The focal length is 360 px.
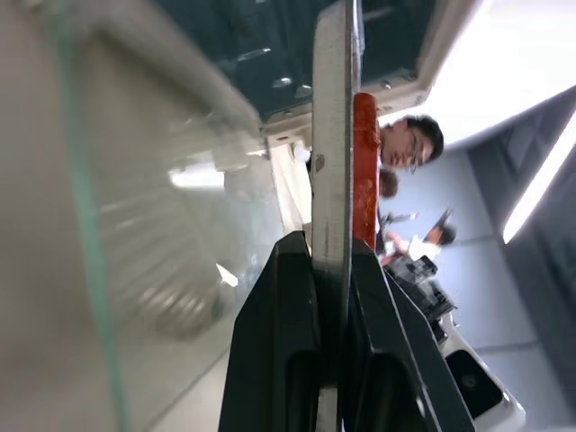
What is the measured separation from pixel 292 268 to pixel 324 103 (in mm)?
33

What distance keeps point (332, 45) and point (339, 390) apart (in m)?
0.065

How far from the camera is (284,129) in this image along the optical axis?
37.4 centimetres

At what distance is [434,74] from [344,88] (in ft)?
0.944

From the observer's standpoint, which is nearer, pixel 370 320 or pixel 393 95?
pixel 370 320

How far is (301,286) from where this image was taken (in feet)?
0.218

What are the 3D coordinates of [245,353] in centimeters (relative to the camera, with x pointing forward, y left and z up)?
(6.0, 0.7, -2.3)

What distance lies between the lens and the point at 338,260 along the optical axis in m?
0.065

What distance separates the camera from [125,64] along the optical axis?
18.4cm

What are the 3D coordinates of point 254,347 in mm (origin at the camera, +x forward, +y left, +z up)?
(60, 6, -22)

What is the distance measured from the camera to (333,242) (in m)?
0.065

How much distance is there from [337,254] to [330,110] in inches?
1.06

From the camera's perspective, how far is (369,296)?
0.065m

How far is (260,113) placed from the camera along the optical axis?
14.33 inches

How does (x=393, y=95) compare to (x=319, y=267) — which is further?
(x=393, y=95)

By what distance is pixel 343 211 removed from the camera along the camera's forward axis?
0.064 metres

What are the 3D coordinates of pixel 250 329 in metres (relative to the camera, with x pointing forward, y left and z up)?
(0.063, 0.007, -0.020)

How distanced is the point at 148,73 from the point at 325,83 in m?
0.173

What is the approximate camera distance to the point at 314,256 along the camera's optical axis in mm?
68

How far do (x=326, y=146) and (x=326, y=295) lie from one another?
28 mm

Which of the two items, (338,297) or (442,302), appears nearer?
(338,297)
